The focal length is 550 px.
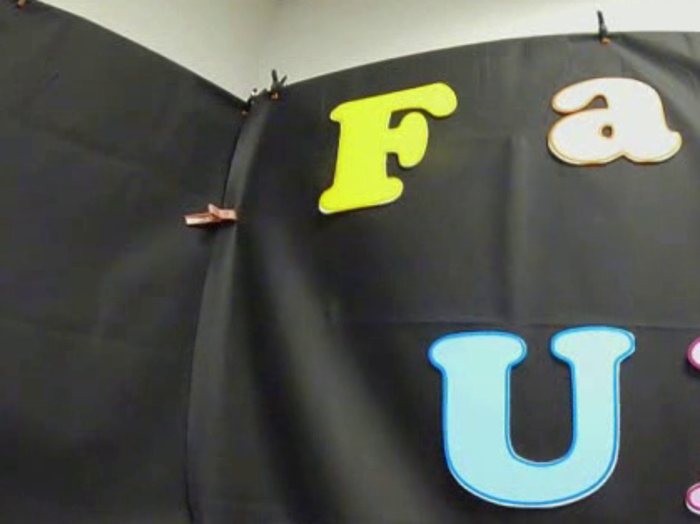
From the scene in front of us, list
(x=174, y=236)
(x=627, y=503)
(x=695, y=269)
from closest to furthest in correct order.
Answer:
1. (x=627, y=503)
2. (x=695, y=269)
3. (x=174, y=236)

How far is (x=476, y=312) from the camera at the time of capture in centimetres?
86.2

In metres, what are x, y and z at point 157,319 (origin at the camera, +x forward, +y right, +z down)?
(1.036, -0.392, 0.110)

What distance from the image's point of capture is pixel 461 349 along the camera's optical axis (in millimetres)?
845

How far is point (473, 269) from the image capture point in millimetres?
895

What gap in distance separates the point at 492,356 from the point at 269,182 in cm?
70.9

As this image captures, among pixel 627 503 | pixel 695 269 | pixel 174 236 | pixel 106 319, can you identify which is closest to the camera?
pixel 627 503

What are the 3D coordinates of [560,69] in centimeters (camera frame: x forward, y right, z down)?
(98.6, 39.2, -47.8)

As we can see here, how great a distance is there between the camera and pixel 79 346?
34.52 inches

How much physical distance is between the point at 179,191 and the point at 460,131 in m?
0.611

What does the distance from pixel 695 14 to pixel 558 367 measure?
0.990 metres

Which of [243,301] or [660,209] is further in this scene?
[243,301]

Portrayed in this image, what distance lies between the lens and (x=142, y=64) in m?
1.118

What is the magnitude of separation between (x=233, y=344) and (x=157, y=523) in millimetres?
438

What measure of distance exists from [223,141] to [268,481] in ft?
2.986

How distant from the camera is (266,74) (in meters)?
1.539

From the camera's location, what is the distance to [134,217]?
1.047 meters

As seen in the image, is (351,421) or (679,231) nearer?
(679,231)

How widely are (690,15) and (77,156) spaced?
1.311 meters

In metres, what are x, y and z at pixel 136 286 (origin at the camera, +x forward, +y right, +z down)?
(1.015, -0.428, 0.030)

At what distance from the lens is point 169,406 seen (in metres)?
0.996

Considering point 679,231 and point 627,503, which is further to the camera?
point 679,231

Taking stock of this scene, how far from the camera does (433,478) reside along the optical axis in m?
0.792
